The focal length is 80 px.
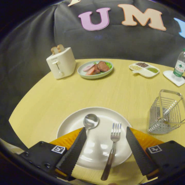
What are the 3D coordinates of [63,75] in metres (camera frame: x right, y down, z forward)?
(-0.187, -0.119, 0.496)

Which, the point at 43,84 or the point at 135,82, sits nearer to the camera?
the point at 135,82

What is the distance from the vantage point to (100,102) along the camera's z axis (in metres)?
0.296

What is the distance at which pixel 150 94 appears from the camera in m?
0.274

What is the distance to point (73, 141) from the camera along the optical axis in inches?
3.62

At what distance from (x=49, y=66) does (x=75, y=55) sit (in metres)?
0.421

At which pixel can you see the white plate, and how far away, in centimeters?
(71, 123), 23.3 centimeters

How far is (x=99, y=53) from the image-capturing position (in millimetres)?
669

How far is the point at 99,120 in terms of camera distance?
0.231 m

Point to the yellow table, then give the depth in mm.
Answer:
(45, 102), 361 mm

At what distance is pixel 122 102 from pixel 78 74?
0.356 metres

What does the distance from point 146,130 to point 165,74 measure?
1.350 ft

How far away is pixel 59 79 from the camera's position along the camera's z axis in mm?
518

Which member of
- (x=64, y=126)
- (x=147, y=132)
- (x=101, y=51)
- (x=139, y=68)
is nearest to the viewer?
(x=147, y=132)

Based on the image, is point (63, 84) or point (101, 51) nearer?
point (63, 84)

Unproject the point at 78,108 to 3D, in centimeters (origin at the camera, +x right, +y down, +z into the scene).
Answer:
(-4.9, 6.2, 29.4)

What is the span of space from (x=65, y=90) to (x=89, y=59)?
460mm

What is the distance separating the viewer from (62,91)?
40.1cm

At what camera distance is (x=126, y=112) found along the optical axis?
238 millimetres

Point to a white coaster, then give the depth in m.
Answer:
[173,78], 0.306 m
